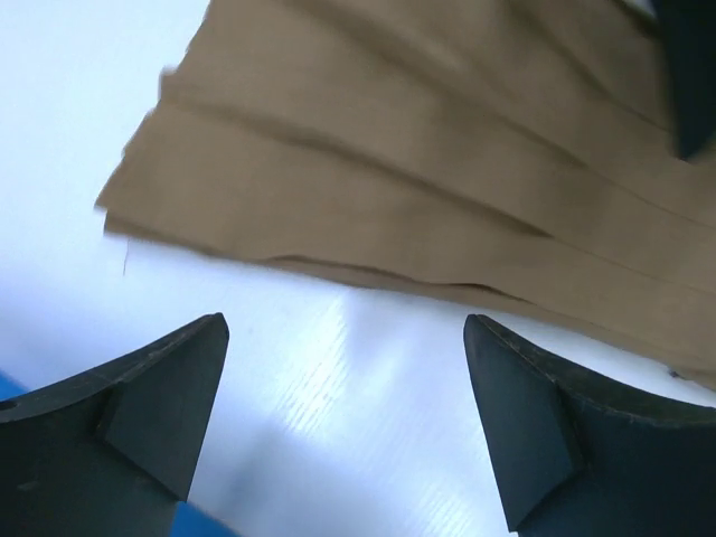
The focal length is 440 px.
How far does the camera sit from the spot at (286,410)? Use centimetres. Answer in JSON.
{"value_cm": 30.4}
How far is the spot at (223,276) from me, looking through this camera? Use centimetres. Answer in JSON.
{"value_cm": 31.7}
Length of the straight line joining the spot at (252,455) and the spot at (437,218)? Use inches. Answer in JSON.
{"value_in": 8.2}
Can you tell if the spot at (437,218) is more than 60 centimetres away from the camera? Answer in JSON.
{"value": false}
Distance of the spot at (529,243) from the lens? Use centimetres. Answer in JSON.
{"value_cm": 28.2}
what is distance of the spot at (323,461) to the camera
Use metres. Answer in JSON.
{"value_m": 0.298}
